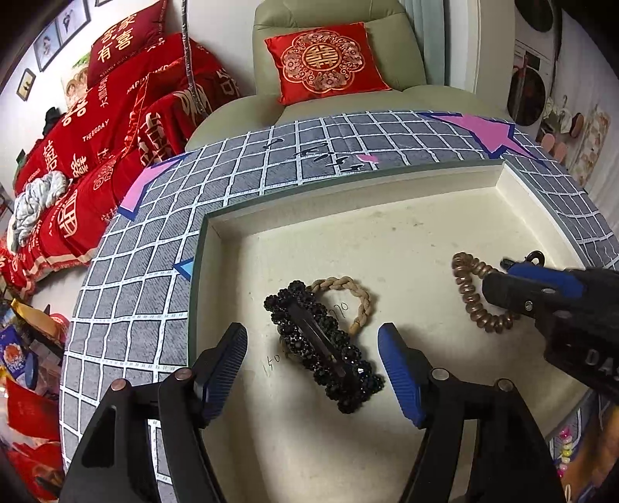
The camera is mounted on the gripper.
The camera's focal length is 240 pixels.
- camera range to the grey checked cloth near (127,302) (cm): 17.7
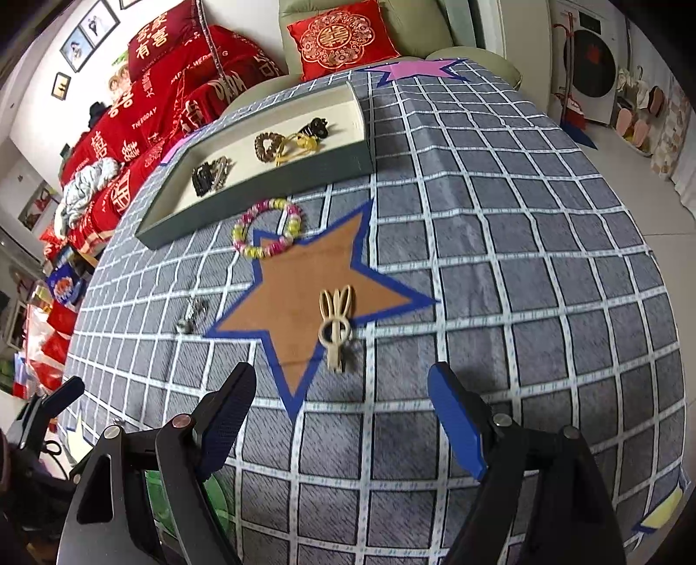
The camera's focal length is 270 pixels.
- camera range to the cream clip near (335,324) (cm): 15.9
